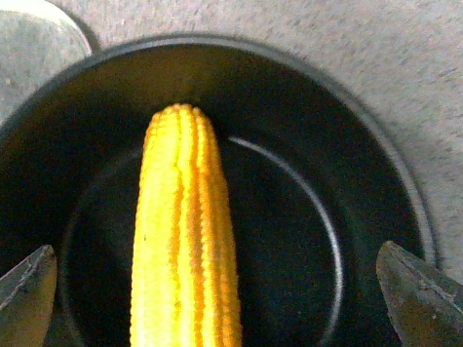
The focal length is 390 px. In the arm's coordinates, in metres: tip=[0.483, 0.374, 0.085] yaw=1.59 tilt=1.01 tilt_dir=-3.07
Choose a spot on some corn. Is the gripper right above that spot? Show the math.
Corn: pixel (183, 251)
Spot straight below the gripper: (214, 295)
Error right in the image ≈ -0.012 m
Error up in the image ≈ 0.017 m
Image right, in the arm's axes = (cos(yaw), sin(yaw)) = (cos(1.59), sin(1.59)) = (-0.019, 1.000)
Image up, in the arm's axes = (-sin(yaw), cos(yaw)) = (-1.000, -0.019)
Move = error right * image right + error up * image up = -0.012 * (-0.019, 1.000) + 0.017 * (-1.000, -0.019) = (-0.017, -0.012) m
Target = tip + move = (0.483, 0.374) + (-0.017, -0.012) = (0.466, 0.362) m
Distance to move = sqrt((-0.017)^2 + (-0.012)^2) = 0.021 m
Lined up (within 0.02 m)? 0.021 >= 0.02, so no
